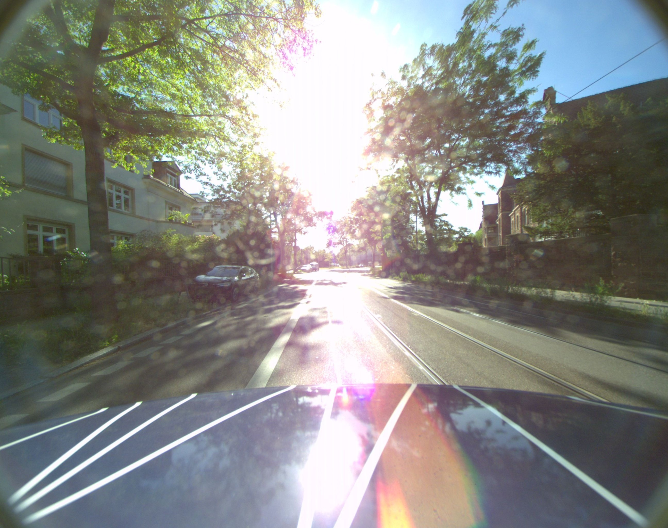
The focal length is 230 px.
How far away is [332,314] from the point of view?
25.6ft

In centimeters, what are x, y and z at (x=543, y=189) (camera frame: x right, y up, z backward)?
(1184, 438, -1335)

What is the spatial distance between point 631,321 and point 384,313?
593 centimetres

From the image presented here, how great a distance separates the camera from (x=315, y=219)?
3848cm

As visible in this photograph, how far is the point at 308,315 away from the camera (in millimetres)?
7835

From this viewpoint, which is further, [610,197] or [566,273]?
[610,197]

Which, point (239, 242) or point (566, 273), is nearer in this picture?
point (566, 273)

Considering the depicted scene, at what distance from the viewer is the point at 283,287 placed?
57.3ft

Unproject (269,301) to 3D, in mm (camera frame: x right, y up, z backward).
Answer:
(-3101, -1652, -11122)

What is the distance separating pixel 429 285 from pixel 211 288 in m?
12.6

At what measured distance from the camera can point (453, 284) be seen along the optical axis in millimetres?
12947

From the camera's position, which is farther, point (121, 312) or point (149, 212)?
point (149, 212)

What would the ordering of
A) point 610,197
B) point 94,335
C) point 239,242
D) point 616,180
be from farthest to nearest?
point 239,242
point 610,197
point 616,180
point 94,335

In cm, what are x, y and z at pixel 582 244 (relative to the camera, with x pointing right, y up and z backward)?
(993, 91, -942)

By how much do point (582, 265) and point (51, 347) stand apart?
15.9 metres

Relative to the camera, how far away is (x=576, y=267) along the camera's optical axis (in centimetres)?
966

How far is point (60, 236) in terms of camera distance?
1200cm

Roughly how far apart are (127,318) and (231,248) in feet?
73.9

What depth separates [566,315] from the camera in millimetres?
6688

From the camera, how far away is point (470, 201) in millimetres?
17469

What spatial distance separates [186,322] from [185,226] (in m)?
16.5

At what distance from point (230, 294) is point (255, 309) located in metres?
1.48

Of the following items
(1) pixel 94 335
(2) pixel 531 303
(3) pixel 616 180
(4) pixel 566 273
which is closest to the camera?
(1) pixel 94 335
